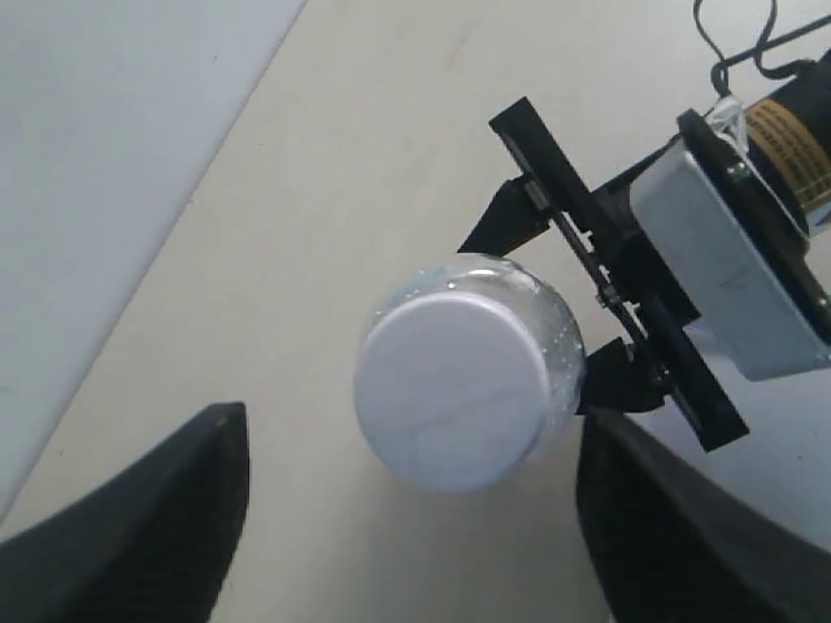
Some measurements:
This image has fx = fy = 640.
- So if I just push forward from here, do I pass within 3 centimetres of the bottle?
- yes
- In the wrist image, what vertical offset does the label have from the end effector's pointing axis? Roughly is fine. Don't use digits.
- up four centimetres
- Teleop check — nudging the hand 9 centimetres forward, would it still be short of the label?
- yes
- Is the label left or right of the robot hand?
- right
